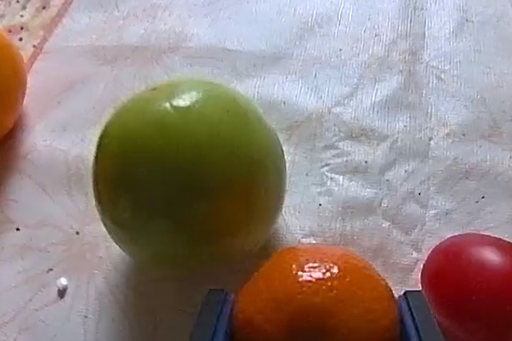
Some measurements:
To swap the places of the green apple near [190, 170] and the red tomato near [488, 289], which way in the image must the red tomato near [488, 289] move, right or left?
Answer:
Left
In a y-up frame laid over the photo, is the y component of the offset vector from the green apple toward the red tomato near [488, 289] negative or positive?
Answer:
Negative
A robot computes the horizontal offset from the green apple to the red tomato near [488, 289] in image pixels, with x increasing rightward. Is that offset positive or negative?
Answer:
Positive
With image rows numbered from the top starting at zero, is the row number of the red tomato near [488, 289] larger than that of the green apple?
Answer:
Yes
